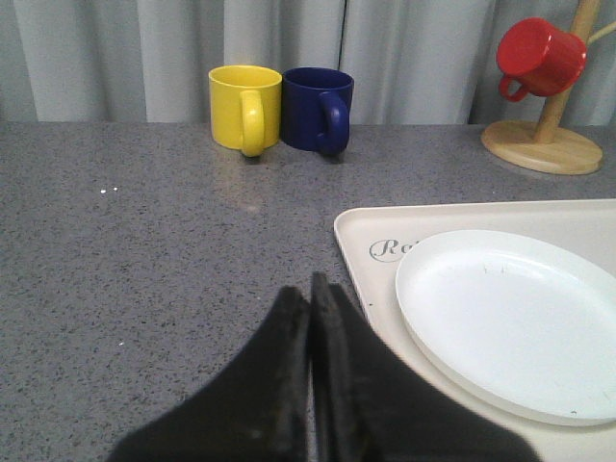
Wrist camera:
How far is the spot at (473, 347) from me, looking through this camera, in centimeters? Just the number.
32.9
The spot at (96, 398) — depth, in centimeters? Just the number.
28.0
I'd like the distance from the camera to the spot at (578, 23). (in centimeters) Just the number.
54.2
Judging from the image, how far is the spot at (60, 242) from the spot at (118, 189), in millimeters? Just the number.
94
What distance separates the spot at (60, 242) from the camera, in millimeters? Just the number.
403
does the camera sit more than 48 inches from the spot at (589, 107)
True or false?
False
